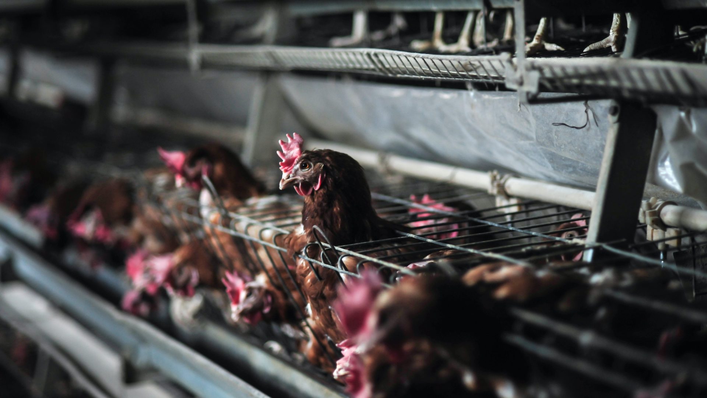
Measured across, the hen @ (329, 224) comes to 17 cm.
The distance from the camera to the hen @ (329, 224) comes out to 129 cm.
